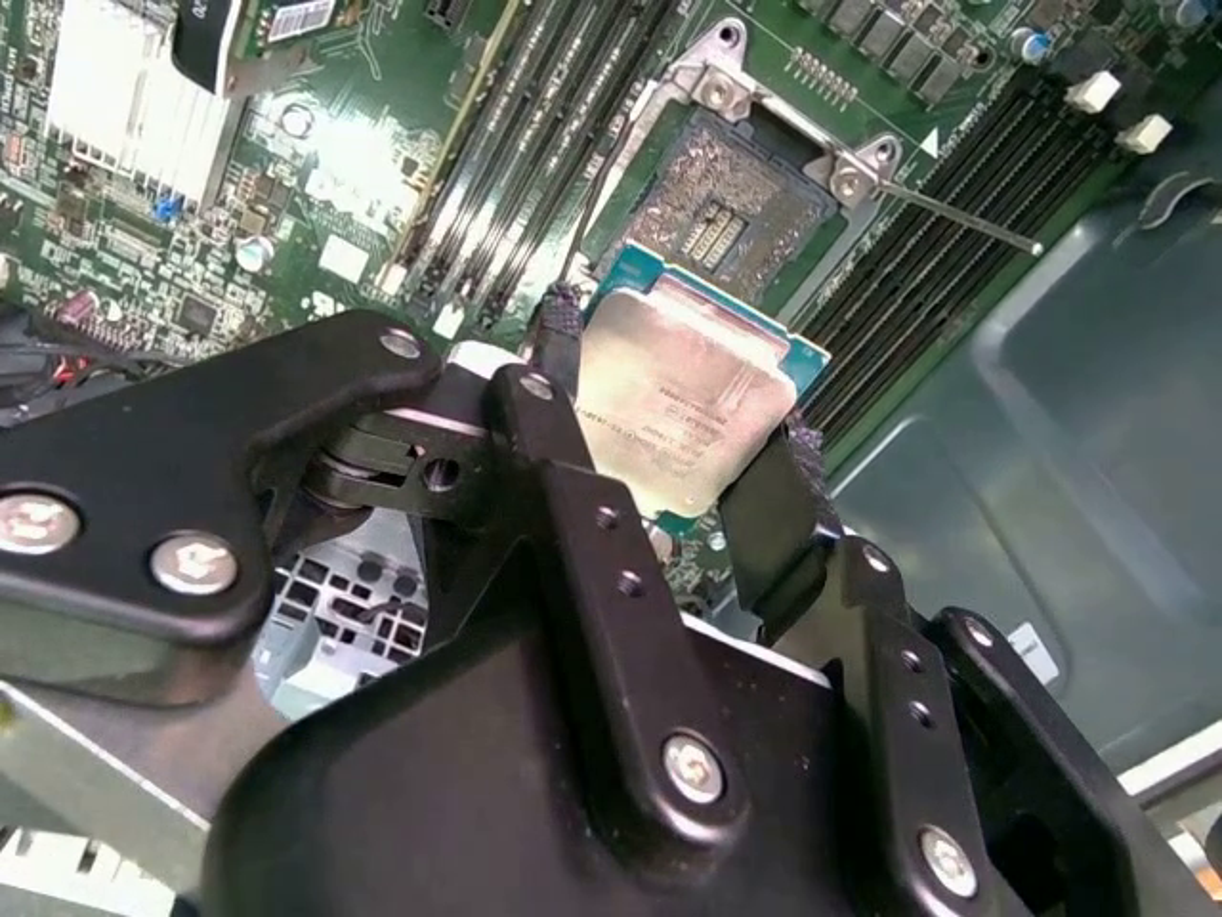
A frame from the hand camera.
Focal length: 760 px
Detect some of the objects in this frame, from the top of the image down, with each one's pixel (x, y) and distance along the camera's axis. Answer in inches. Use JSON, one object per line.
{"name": "black RAM slot", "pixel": [1024, 159], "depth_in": 8.5}
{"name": "green motherboard", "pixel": [191, 178], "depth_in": 8.7}
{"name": "metal CPU socket", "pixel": [678, 394], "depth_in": 5.7}

